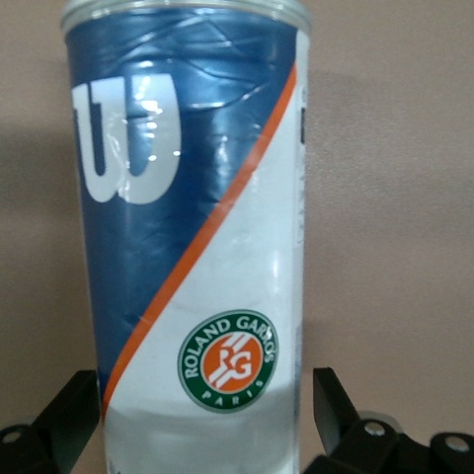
The can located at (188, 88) — how much sideways and how much up or down to line up?

Left by 0.0 centimetres; up by 10.4 centimetres.

